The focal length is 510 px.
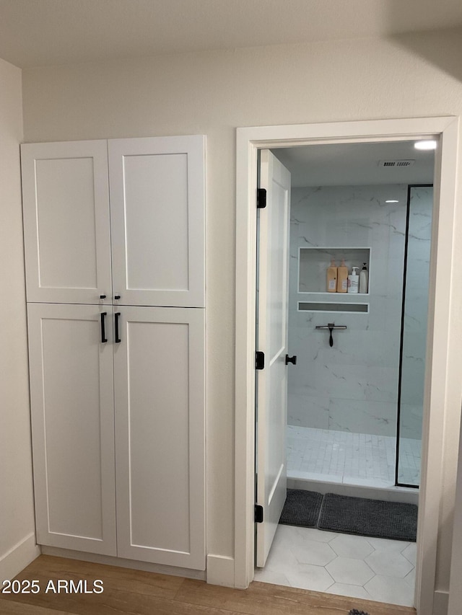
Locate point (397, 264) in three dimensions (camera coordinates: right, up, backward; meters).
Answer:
(1.41, 0.36, -4.35)

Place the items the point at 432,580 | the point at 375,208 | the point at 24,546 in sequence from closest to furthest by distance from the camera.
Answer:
the point at 432,580 < the point at 24,546 < the point at 375,208

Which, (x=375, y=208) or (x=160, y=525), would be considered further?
(x=375, y=208)

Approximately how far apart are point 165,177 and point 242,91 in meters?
0.50

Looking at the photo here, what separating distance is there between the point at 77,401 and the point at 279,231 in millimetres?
1387

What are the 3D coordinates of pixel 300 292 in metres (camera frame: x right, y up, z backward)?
(0.63, 0.14, -4.64)

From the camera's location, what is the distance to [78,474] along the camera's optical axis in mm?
2607

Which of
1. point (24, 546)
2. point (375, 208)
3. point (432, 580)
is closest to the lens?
point (432, 580)

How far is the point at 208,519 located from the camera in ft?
8.09

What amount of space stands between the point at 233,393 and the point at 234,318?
1.15ft

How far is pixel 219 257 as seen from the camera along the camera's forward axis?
233 cm

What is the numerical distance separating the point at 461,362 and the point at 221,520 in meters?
1.32

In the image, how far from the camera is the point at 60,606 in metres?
2.35

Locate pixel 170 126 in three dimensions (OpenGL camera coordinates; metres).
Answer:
(-0.27, 0.82, -2.31)

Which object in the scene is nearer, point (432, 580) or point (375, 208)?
point (432, 580)

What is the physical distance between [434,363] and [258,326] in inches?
32.0

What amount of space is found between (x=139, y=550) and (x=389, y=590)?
1.23 metres

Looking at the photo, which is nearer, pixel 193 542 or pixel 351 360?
pixel 193 542

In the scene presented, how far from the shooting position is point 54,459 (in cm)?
264

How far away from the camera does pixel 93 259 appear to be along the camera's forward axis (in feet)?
8.07

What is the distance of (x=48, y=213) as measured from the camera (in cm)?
250

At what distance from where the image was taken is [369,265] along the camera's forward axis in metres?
4.43

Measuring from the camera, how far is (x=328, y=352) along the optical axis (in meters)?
4.59
